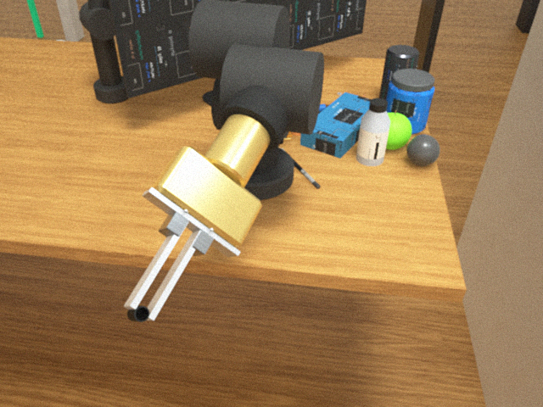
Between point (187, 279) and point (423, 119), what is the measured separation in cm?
95.1

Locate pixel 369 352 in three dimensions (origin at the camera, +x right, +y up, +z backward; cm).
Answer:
(27.7, -42.2, -137.9)

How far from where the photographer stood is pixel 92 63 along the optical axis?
1240 mm

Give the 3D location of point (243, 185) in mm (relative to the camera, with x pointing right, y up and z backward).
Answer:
(-32, 20, -539)

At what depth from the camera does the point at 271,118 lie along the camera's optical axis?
21.64 inches

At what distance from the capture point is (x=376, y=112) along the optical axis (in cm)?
82.4

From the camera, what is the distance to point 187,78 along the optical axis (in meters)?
0.941

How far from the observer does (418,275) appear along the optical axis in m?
0.670

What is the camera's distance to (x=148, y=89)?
904mm

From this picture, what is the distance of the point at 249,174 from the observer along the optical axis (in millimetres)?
540

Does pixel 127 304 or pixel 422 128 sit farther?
pixel 422 128

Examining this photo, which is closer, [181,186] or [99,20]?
[181,186]

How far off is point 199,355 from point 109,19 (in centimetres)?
89.9

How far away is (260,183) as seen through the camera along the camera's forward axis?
776mm

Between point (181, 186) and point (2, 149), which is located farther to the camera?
point (2, 149)

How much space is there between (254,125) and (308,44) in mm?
609

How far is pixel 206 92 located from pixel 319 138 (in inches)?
12.86

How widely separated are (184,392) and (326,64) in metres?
0.929

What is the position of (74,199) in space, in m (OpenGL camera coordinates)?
(-0.325, 0.006, -0.794)

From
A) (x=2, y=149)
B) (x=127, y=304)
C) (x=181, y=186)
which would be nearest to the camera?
(x=127, y=304)

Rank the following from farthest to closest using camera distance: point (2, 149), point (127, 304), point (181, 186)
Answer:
point (2, 149) → point (181, 186) → point (127, 304)

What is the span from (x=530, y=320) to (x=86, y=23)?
1.111m

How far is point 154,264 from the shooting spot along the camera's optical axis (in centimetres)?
47.6
